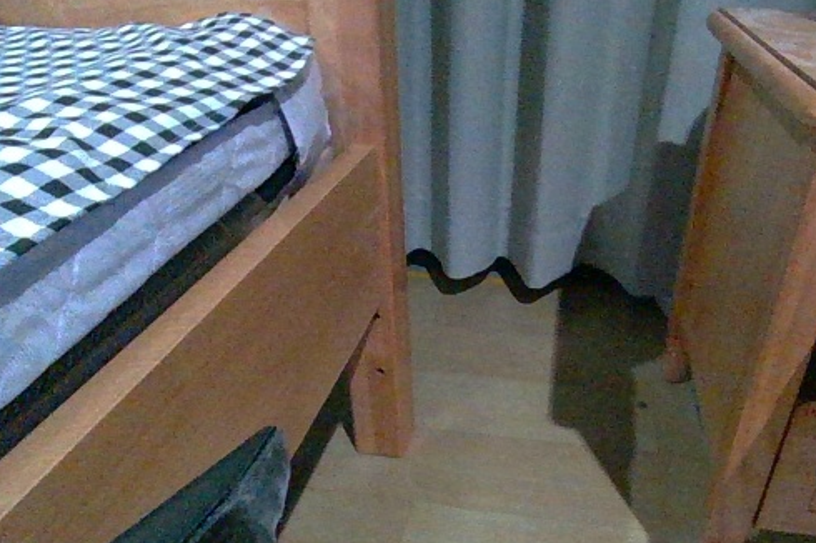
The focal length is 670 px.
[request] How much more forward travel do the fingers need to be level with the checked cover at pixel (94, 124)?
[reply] 24.3 cm or so.
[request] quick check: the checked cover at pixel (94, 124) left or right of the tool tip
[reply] I'm going with left.
